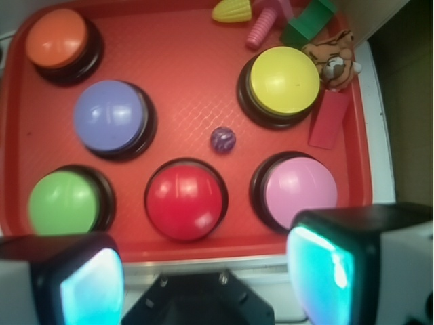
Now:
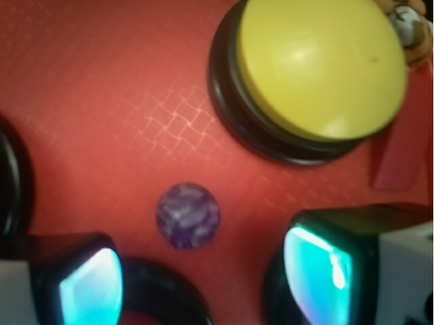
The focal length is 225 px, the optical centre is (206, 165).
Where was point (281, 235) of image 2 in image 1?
[261, 159]
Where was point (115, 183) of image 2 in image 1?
[192, 126]
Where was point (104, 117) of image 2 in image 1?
[190, 98]
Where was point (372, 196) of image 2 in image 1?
[309, 148]
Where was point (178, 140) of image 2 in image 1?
[221, 112]
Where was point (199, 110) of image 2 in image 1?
[231, 100]
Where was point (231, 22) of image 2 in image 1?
[248, 66]
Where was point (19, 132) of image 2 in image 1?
[152, 100]
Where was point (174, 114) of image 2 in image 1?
[220, 100]
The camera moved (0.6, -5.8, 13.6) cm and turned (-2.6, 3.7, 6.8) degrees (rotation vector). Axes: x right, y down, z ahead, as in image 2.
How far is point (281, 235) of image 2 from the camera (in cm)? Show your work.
Match in image 1: (261, 159)
Lens distortion: small
Corrected for the turn = (261, 159) rotated by (2.6, -3.7, -6.8) degrees = (244, 143)
Disparity in y = 143 - 235 = -92 px
Pixels from centre = 143 - 165 = -22 px
Depth = (focal length * move down - pixels from centre * move ahead) / disparity = (225 * (-5.8) - (-22) * 13.6) / (-92) = (-1305 - (-299.2)) / (-92) = -1005.8 / (-92) = 10.9 cm
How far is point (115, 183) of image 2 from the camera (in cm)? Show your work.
Match in image 1: (192, 126)
Lens distortion: small
Corrected for the turn = (192, 126) rotated by (2.6, -3.7, -6.8) degrees = (172, 118)
Disparity in y = 118 - 183 = -65 px
Pixels from centre = 118 - 165 = -47 px
Depth = (focal length * move down - pixels from centre * move ahead) / disparity = (225 * (-5.8) - (-47) * 13.6) / (-65) = (-1305 - (-639.2)) / (-65) = -665.8 / (-65) = 10.2 cm
